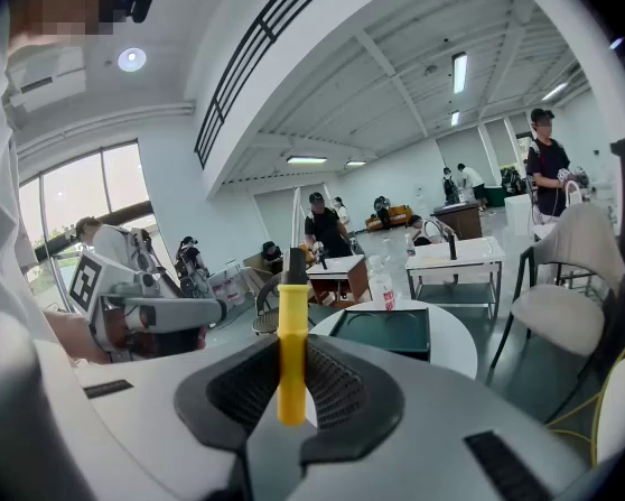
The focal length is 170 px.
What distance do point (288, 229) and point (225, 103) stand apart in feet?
11.066

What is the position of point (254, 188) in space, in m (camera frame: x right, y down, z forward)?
(-1.503, -1.640, 4.153)

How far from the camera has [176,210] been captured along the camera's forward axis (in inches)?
111.25

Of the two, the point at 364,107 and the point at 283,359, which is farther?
the point at 364,107

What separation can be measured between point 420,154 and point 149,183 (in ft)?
24.174

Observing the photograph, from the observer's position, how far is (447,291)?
48.84 inches

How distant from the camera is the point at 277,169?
418.2cm

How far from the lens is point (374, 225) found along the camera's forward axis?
5607mm

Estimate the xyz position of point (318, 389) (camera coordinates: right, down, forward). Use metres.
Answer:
(0.005, 0.084, 0.085)

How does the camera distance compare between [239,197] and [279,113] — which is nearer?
[279,113]

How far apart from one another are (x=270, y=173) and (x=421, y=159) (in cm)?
475.1

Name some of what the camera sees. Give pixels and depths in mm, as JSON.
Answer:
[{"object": "screwdriver", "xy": [291, 327], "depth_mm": 99}]

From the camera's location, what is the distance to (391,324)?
402 millimetres

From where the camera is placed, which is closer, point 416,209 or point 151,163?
point 151,163

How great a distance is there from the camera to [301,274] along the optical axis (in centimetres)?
10.9

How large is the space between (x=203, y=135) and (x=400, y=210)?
6.020 metres

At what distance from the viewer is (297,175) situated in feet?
16.821

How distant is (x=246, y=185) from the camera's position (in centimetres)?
400.2
